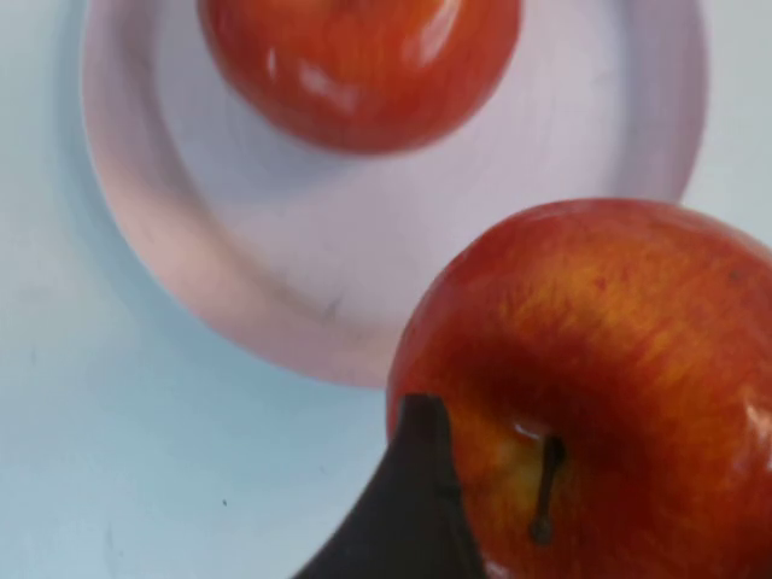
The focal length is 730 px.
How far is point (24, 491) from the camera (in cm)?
28.8
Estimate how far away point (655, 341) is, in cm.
10.8
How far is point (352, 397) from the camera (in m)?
0.252
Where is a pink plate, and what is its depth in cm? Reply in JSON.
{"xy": [304, 250], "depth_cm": 24.8}
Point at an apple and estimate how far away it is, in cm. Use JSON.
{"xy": [591, 344], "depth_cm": 11.1}
